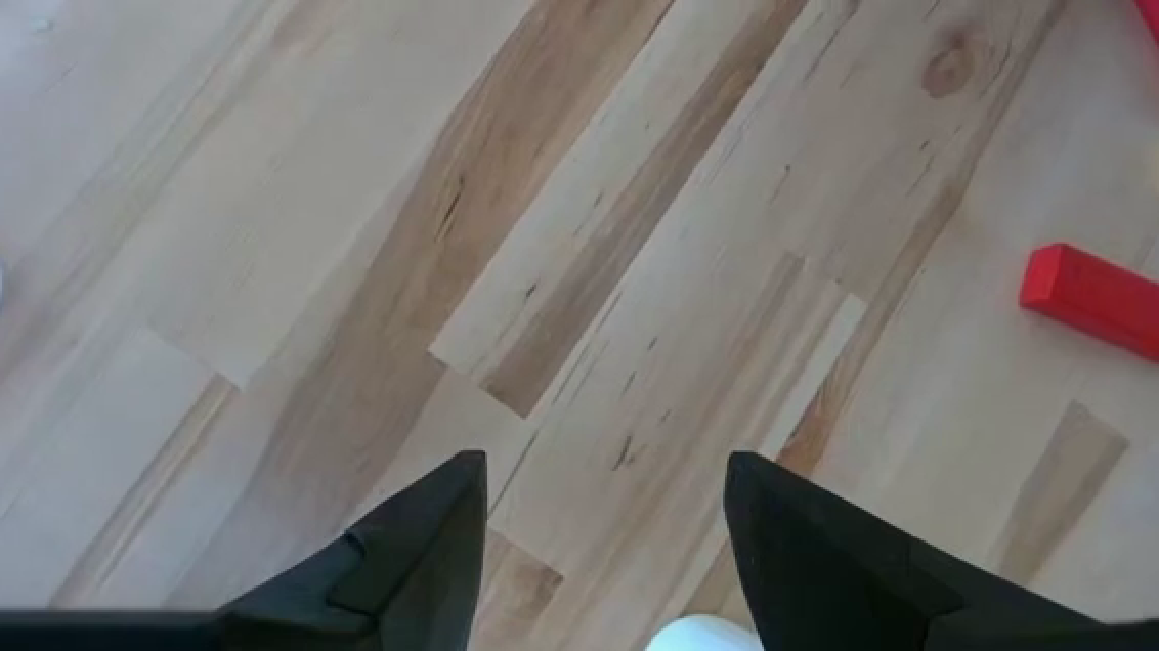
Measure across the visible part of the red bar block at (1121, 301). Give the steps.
Real span: about 2.8 cm
Opposite edges: (1106, 340), (1133, 274)
Span in pixels = sqrt((1133 - 1106)^2 + (340 - 274)^2) = 71 px
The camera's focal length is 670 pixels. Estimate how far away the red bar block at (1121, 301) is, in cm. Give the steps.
Depth = focal length * real span / span in pixels = 670 * 2.8 / 71 = 26.4 cm
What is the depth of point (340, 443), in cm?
23.8
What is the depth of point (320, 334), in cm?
24.0
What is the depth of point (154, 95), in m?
0.239
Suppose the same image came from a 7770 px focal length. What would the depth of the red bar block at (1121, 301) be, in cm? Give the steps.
Depth = focal length * real span / span in pixels = 7770 * 2.8 / 71 = 306.4 cm
